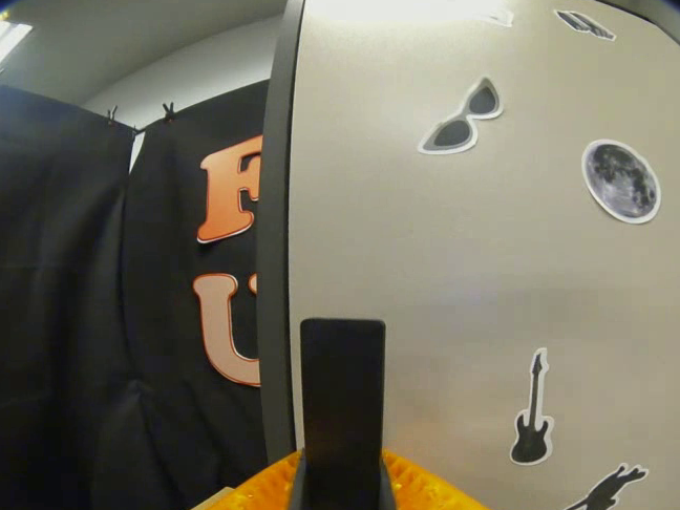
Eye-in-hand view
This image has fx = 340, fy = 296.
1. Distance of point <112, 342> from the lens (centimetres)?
79.4cm
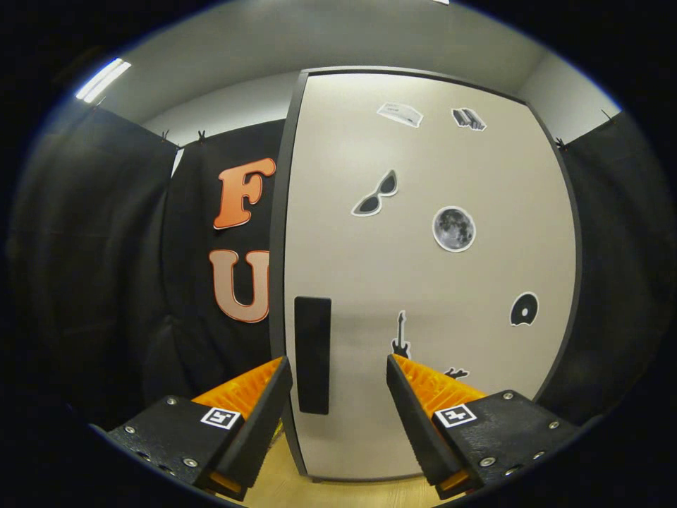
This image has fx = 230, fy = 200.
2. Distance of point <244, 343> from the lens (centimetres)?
73.4cm
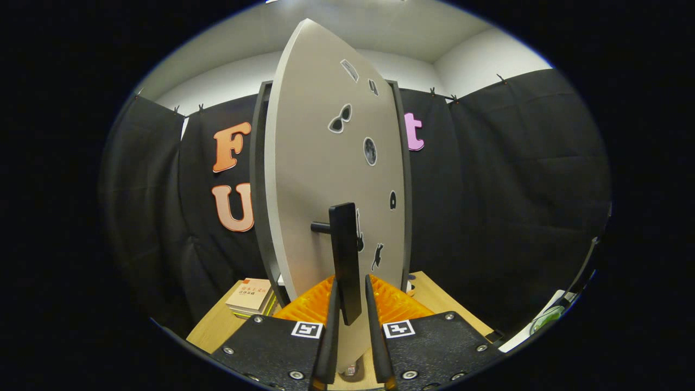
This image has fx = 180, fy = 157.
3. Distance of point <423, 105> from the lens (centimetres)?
92.4cm
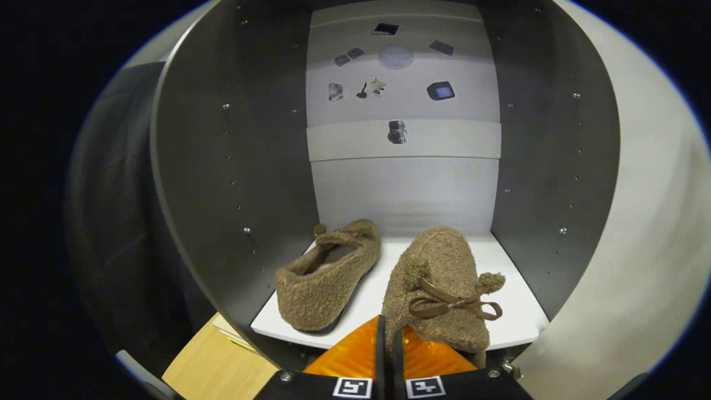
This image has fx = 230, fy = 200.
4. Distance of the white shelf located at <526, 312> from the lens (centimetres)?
16.4cm
